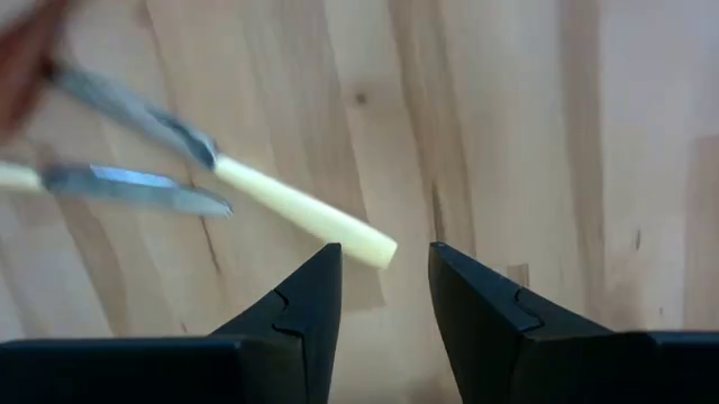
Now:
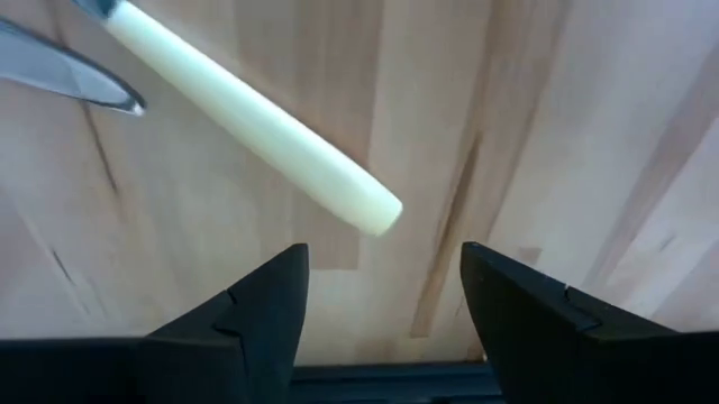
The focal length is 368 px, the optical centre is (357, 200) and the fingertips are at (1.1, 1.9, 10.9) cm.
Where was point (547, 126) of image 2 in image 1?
[479, 168]
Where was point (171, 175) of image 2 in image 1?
[251, 255]
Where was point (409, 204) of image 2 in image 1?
[402, 243]
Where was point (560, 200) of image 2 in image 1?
[518, 219]
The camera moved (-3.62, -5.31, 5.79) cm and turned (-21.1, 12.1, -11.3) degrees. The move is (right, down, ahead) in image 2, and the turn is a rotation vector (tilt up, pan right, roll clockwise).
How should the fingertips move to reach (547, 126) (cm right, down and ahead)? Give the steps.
In image 1: (479, 168)
Lens distortion: small
Without the rotation = (479, 168) rotated by (21.1, -12.1, 11.3) degrees = (422, 45)
Disparity in x = 422 − 547 = -125 px
Pixels from centre = 422 − 357 = 65 px
Depth = (focal length × move right − pixels from centre × move ahead) ÷ disparity = (368 × (-3.62) − 65 × 5.79) ÷ (-125) = (-1332.16 − 376.35) ÷ (-125) = -1708.51 ÷ (-125) = 13.7 cm
Right of the camera = (x − centre x) × depth ÷ focal length = (547 − 357) × 13.7 ÷ 368 = 7.1 cm
Down from the camera = (y − centre y) × depth ÷ focal length = (126 − 200) × 13.7 ÷ 368 = -2.8 cm
Offset = (right, down, depth) − fingertips = (7.1, -2.8, 13.7) − (1.1, 1.9, 10.9) = (6.0, -4.7, 2.8) cm
Is that point where the fingertips would close? no
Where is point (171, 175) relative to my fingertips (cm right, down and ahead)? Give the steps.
In image 1: (251, 255)
Lens distortion: small
Without the rotation = (251, 255) rotated by (21.1, -12.1, 11.3) degrees = (160, 84)
Disparity in y = 84 − 175 = -91 px
Pixels from centre = 84 − 200 = -116 px
Depth = (focal length × move down − pixels from centre × move ahead) ÷ disparity = (368 × (-5.31) − (-116) × 5.79) ÷ (-91) = (-1954.08 − (-671.64)) ÷ (-91) = -1282.44 ÷ (-91) = 14.1 cm
Right of the camera = (x − centre x) × depth ÷ focal length = (171 − 357) × 14.1 ÷ 368 = -7.1 cm
Down from the camera = (y − centre y) × depth ÷ focal length = (175 − 200) × 14.1 ÷ 368 = -1.0 cm
Offset = (right, down, depth) − fingertips = (-7.1, -1.0, 14.1) − (1.1, 1.9, 10.9) = (-8.2, -2.9, 3.2) cm
Is that point where the fingertips would close? no
